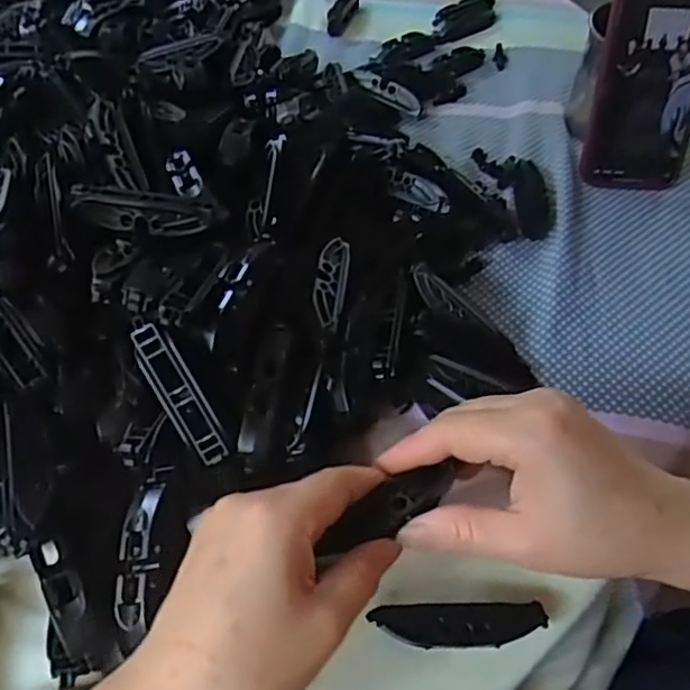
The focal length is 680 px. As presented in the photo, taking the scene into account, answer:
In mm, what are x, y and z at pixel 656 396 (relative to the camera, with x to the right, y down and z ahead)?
(188, 31, 399)

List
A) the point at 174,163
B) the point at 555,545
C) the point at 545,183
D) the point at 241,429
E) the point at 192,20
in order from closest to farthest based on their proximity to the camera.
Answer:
the point at 555,545, the point at 241,429, the point at 174,163, the point at 545,183, the point at 192,20

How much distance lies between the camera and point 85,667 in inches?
11.39

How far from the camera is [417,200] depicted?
1.486 ft

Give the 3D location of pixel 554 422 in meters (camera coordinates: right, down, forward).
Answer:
(0.080, 0.030, 0.254)

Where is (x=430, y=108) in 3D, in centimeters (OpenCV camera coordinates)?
(7.6, -21.1, 60.2)

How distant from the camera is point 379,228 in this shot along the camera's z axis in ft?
1.441

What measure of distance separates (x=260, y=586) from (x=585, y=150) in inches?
17.23

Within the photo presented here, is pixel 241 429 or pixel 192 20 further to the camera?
pixel 192 20

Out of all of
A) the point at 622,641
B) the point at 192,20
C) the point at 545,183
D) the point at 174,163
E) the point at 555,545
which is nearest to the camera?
the point at 555,545

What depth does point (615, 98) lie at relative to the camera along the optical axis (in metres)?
0.500

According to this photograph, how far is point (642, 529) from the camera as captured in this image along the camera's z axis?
9.78 inches

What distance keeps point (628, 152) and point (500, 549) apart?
383mm

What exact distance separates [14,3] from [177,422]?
481 millimetres

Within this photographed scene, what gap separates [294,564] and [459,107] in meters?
0.481

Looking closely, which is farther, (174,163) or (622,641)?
(622,641)

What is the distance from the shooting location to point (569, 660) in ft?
1.322

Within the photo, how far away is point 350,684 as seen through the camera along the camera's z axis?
0.309 meters

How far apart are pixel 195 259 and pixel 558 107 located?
392mm

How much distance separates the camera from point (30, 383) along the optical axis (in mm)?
339

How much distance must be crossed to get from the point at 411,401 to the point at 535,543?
14.5cm

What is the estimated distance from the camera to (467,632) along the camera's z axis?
0.304m

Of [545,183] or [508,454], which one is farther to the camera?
[545,183]
